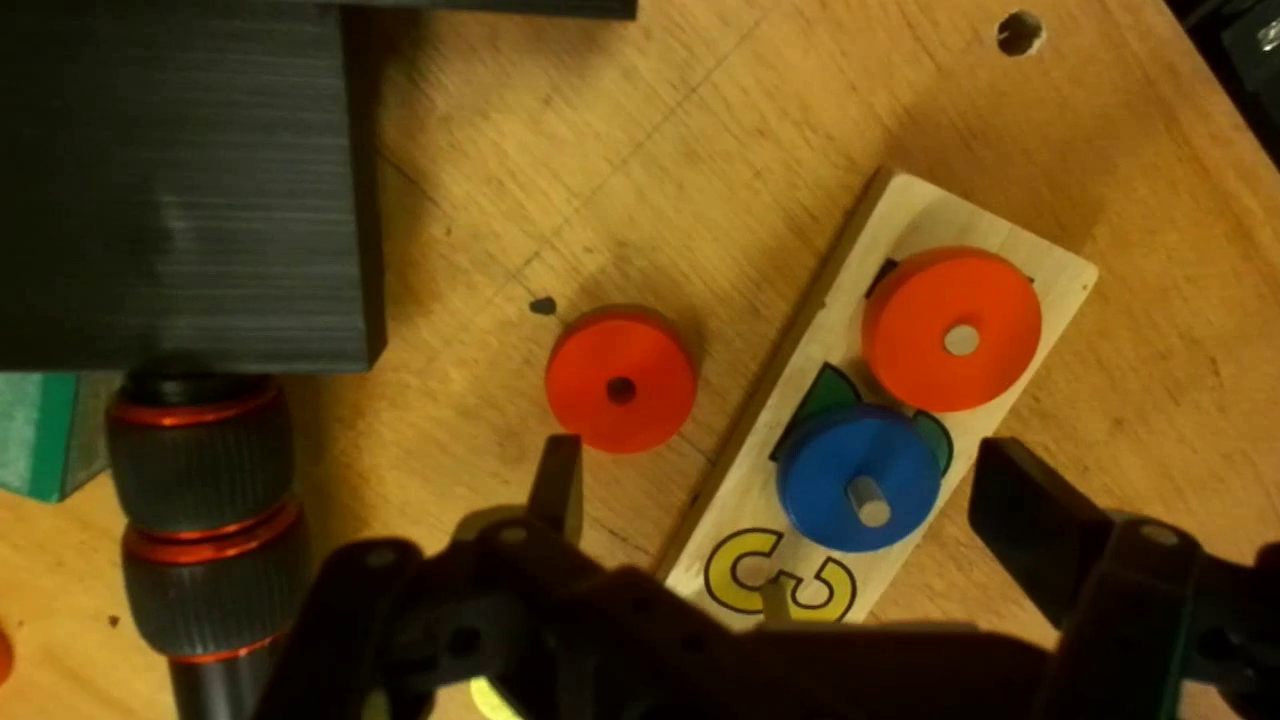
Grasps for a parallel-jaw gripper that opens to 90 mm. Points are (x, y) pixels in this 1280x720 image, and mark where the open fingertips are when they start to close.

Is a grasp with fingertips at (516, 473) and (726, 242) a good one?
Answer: Yes

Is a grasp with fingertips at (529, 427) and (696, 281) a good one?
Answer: Yes

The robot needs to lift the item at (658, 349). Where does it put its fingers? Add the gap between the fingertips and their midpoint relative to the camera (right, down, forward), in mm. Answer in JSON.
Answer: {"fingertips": [[579, 477], [675, 259]], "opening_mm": 63, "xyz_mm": [-5, 3, 181]}

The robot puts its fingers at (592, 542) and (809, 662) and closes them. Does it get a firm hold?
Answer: No

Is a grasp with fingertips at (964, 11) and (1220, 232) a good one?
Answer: No

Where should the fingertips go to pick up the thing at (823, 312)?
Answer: [[741, 351], [975, 500]]

